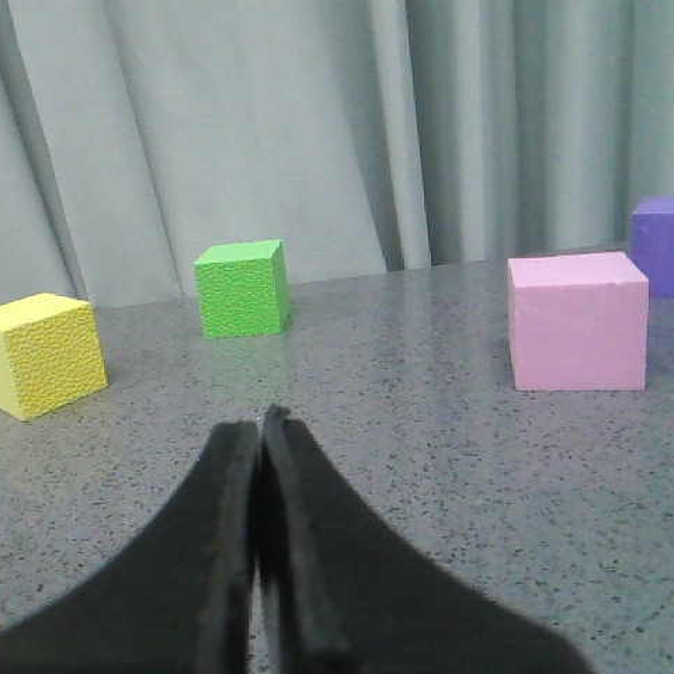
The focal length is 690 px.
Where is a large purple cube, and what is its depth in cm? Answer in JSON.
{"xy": [670, 223], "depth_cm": 47.0}
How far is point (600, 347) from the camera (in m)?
0.357
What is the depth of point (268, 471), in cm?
10.6
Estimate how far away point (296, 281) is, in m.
0.652
